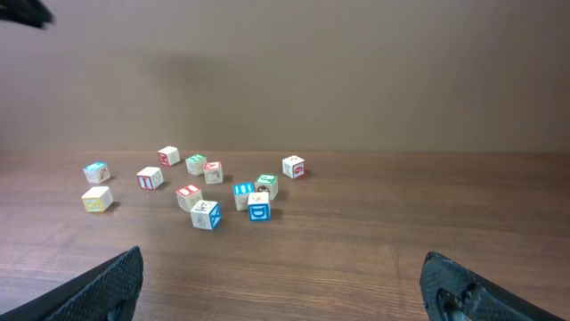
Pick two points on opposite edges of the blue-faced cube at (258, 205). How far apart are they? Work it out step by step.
True size ≈ 3.9 cm
Endpoints: (257, 193), (260, 220)
Size in pixels = √((260 - 257)² + (220 - 193)²) = 27 px
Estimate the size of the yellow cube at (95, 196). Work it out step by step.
True size ≈ 4.0 cm
Endpoints: (93, 188), (101, 211)
Size in pixels = √((101 - 93)² + (211 - 188)²) = 24 px
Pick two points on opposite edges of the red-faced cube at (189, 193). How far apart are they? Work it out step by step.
True size ≈ 4.0 cm
Endpoints: (179, 205), (196, 187)
Size in pixels = √((196 - 179)² + (205 - 187)²) = 25 px
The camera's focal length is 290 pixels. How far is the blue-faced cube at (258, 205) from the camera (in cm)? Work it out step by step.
Distance = focal length · true size / size in pixels = 290 · 3.9 / 27 = 41.9 cm
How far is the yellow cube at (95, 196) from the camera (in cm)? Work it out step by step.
Distance = focal length · true size / size in pixels = 290 · 4.0 / 24 = 48.3 cm
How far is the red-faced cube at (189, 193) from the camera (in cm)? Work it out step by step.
Distance = focal length · true size / size in pixels = 290 · 4.0 / 25 = 46.4 cm
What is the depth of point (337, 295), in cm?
29.5
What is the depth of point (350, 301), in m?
0.287
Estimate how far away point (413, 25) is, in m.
0.504
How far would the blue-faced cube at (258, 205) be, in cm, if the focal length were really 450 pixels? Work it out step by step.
Distance = focal length · true size / size in pixels = 450 · 3.9 / 27 = 65.0 cm
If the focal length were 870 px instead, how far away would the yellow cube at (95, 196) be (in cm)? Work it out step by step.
Distance = focal length · true size / size in pixels = 870 · 4.0 / 24 = 145.0 cm
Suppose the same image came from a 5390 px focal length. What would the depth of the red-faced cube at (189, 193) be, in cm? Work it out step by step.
Distance = focal length · true size / size in pixels = 5390 · 4.0 / 25 = 862.4 cm
